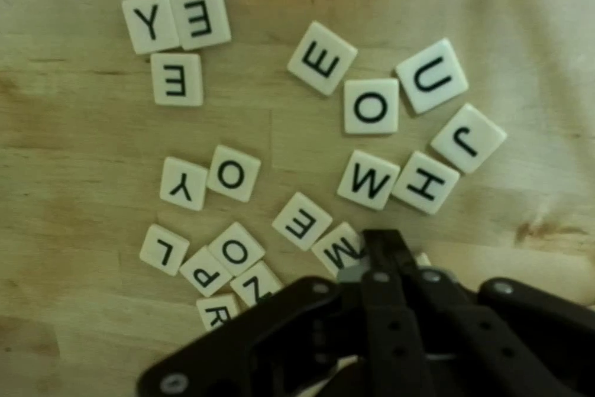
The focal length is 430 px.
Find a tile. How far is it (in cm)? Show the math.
Pixel: (324, 55)
Endpoints: (305, 82), (337, 35)
Span in the image = sqrt((337 - 305)^2 + (82 - 35)^2) = 57 px
Physical span ≈ 1.9 cm
Depth = focal length * physical span / span in the image = 430 * 1.9 / 57 = 14.3 cm
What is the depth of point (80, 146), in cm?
18.6
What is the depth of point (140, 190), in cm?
18.8
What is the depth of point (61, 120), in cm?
18.3
